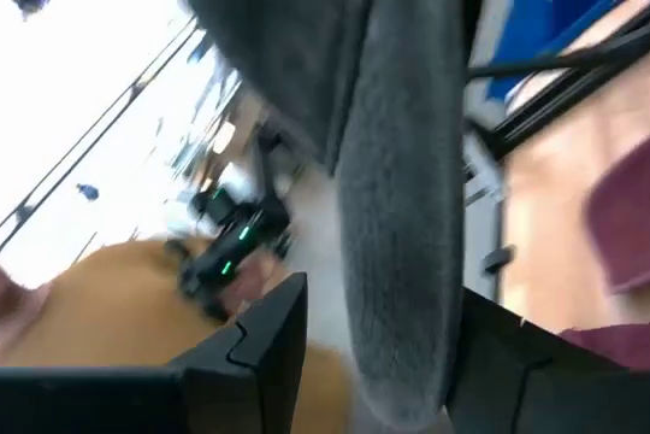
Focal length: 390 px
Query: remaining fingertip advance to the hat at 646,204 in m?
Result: approximately 0.276 meters
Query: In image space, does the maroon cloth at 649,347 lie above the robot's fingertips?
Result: no
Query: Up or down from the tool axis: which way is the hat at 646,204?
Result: down
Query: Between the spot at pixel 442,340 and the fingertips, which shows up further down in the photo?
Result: the spot at pixel 442,340
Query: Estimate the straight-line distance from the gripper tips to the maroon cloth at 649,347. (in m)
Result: approximately 0.378 meters
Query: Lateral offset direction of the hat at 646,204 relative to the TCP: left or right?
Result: right
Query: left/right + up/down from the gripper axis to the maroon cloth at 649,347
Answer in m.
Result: 0.281 meters right; 0.172 meters down
